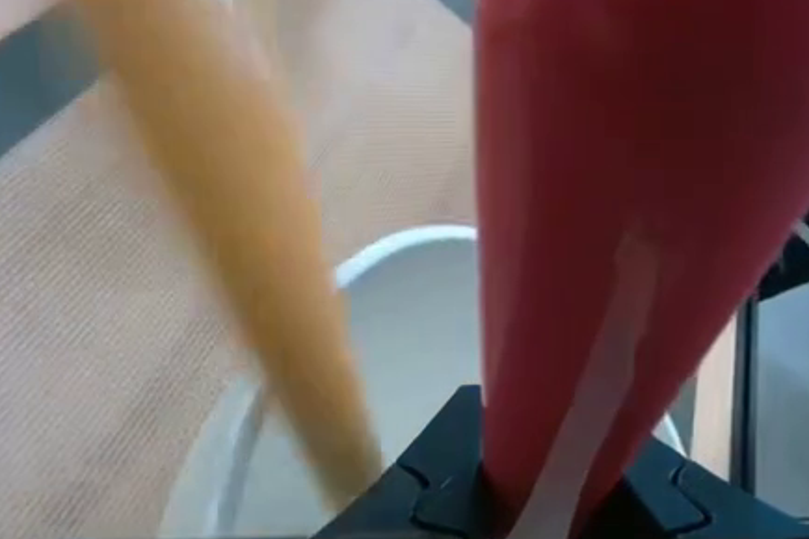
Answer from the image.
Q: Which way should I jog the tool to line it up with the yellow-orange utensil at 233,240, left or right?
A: left
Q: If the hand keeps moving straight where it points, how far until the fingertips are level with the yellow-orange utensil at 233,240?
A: 3.4 inches
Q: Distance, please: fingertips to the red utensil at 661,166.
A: 2.9 inches
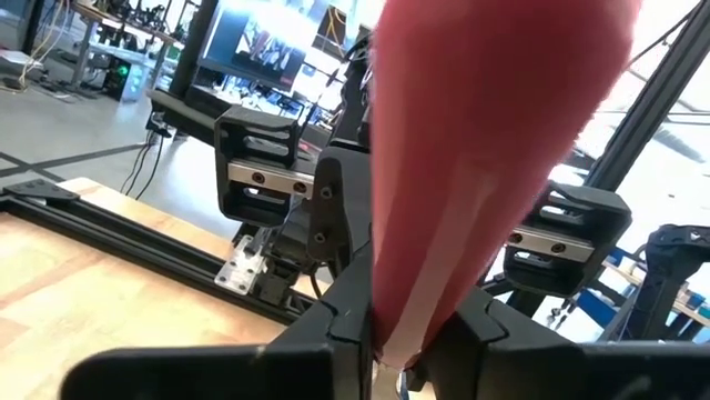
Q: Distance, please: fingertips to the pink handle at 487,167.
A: 2.7 inches
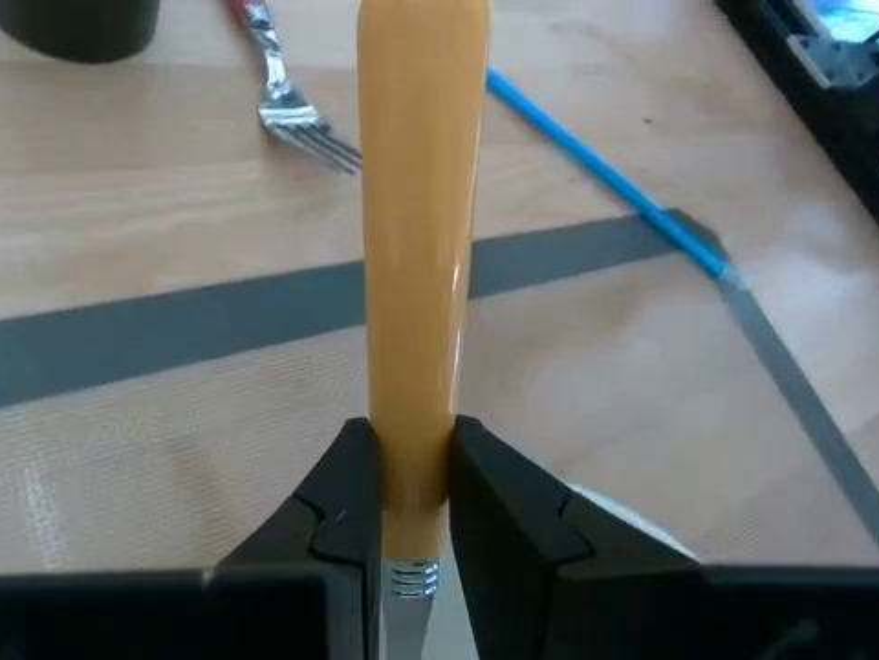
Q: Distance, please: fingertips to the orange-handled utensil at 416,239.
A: 1.7 inches
